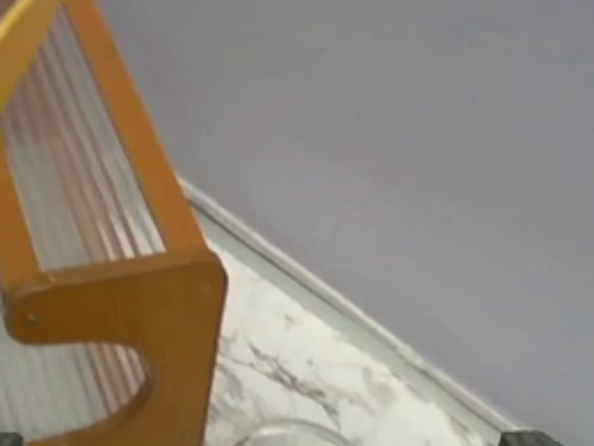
(1) Is it the case that the point at (565, 51) lies farther from the camera than the point at (259, 26)? Return a boolean.
Solution: false
(2) How far does the point at (398, 218) lie from the point of view of this shot? Round it. Don't use digits.
Solution: thirty-one inches
(3) Which one is closer to the lens, the point at (512, 1) or the point at (403, 289), in this image?
Solution: the point at (512, 1)
(4) Distance of the point at (357, 424) from the lens? Round it. Don't use digits.
Solution: thirty inches
(5) Checking: how far is the point at (332, 65) from my camera right now? Round it. Don't use digits.
Solution: thirty inches
